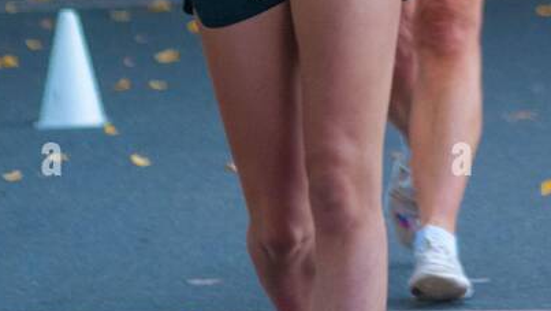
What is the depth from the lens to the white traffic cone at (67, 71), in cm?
844.5
